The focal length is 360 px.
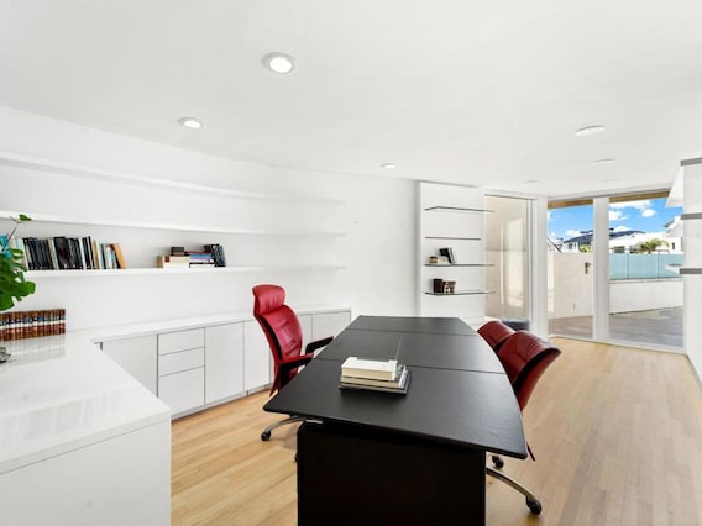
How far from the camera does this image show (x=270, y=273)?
165 inches

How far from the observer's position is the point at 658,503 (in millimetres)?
2159

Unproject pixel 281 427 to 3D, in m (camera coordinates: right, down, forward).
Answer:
(-0.61, 1.42, 3.05)

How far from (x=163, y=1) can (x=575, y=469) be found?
3.58 metres

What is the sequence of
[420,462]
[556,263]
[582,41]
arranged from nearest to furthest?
[420,462] < [582,41] < [556,263]

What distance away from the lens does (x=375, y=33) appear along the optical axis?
5.70 ft

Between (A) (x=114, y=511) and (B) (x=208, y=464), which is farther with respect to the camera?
(B) (x=208, y=464)

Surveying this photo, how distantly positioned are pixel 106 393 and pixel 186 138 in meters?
2.48

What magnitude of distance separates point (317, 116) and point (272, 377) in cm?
261

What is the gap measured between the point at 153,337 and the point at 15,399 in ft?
4.96

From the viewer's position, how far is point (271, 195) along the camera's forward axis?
158 inches

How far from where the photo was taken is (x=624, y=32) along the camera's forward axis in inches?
68.9

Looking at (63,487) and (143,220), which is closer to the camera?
(63,487)

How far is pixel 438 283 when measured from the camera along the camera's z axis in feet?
17.1

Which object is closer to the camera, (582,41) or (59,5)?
(59,5)

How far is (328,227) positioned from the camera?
4633mm

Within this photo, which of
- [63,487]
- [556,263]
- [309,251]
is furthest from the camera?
[556,263]

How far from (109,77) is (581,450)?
4.12m

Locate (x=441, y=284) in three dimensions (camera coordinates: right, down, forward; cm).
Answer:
(130, 31, 518)

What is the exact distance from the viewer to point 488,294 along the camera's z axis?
597cm

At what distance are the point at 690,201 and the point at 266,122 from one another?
4358mm

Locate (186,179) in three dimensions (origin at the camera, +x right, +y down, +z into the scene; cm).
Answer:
(-169, -85, 359)

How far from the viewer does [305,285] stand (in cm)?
446
